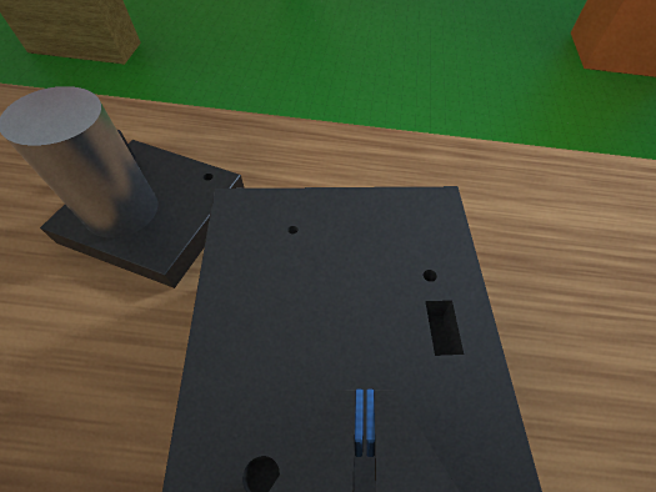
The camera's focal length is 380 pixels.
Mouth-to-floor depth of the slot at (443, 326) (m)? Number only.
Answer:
0.015
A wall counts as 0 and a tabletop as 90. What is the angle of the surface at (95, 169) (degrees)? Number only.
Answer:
0
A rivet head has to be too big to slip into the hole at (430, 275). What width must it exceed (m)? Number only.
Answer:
0.006
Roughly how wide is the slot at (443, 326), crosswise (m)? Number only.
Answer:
0.011
